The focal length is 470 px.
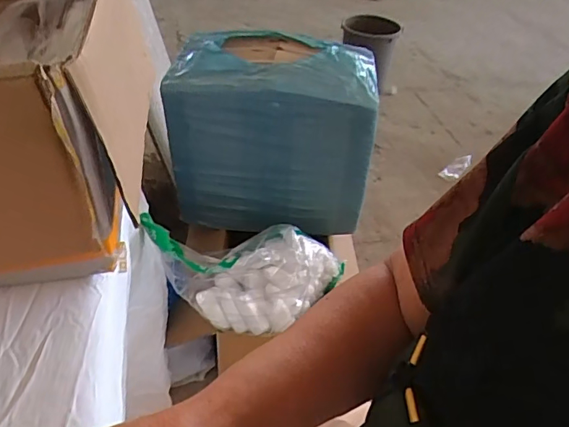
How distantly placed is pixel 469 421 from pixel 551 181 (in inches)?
4.82

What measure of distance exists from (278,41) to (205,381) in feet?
2.573

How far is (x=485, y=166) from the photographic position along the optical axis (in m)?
0.272

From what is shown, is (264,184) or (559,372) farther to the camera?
(264,184)

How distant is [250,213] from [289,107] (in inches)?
10.76

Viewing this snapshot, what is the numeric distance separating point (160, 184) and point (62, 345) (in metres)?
1.078

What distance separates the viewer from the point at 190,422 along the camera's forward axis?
25.6 cm

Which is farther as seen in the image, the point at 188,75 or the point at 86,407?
the point at 188,75

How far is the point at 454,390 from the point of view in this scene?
23.5 cm

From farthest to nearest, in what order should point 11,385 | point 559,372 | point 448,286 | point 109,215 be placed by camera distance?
point 109,215 > point 11,385 > point 448,286 > point 559,372

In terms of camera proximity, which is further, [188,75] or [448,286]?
[188,75]

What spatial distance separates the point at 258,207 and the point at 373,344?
2.419ft

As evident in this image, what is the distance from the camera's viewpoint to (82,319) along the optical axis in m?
0.440

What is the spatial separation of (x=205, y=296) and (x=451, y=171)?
130.1 centimetres

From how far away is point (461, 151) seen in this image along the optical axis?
213.9 cm

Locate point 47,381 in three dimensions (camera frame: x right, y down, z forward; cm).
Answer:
(-19.4, 13.8, 38.5)

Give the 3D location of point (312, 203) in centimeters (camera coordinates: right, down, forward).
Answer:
(6.1, -2.1, 104.9)

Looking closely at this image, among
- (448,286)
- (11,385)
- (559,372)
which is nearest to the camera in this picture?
(559,372)

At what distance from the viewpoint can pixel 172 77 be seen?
0.916 meters

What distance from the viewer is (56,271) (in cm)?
45.7

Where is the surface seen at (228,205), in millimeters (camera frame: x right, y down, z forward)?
(-125, -19, 1051)

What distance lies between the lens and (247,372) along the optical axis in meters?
0.293

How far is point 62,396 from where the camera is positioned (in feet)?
1.245
